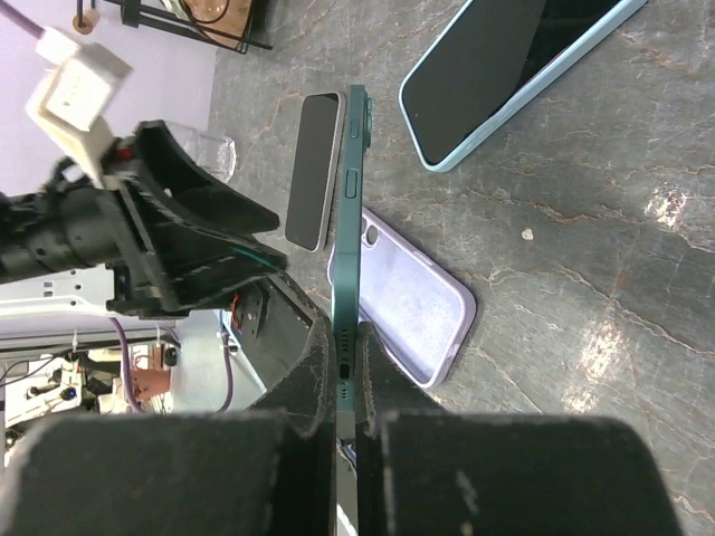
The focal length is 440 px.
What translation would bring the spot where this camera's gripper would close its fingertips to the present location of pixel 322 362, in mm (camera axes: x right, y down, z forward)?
(-6, 1, -45)

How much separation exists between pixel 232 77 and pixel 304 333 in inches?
15.94

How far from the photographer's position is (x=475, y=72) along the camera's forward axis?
25.2cm

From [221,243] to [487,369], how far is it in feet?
0.615

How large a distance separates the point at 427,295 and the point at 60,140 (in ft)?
0.780

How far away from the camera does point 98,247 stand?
28.3 centimetres

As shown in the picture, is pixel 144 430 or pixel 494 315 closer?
pixel 144 430

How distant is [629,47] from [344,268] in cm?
17.8

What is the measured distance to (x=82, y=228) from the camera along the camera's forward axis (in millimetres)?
277

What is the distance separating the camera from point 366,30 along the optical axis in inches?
14.11

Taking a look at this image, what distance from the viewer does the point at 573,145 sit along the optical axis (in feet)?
0.711

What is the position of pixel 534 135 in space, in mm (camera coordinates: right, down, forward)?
(97, -72, 234)

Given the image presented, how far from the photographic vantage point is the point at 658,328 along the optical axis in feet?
0.611

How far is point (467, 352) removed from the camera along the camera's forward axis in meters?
0.274

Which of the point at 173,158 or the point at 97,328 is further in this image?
the point at 97,328

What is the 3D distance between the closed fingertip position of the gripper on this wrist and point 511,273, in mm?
134

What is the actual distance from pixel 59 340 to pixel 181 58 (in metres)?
0.521

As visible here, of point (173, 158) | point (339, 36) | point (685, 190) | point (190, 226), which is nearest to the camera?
point (685, 190)

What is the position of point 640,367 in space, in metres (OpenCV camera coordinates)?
(0.127, 0.044, 0.192)

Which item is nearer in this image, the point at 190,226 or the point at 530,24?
the point at 530,24

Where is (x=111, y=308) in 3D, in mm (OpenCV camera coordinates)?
(-267, 43, 475)

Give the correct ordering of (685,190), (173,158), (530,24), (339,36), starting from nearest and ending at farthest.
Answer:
(685,190) → (530,24) → (173,158) → (339,36)

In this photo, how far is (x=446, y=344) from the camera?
0.284m

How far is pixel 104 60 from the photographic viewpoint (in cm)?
24.1

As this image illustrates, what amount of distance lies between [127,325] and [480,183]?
0.778m

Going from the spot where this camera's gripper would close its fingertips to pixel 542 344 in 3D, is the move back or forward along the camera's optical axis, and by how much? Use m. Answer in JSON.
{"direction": "forward", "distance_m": 0.082}

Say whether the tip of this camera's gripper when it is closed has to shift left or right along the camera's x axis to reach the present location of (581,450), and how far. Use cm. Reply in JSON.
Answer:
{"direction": "right", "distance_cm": 1.9}
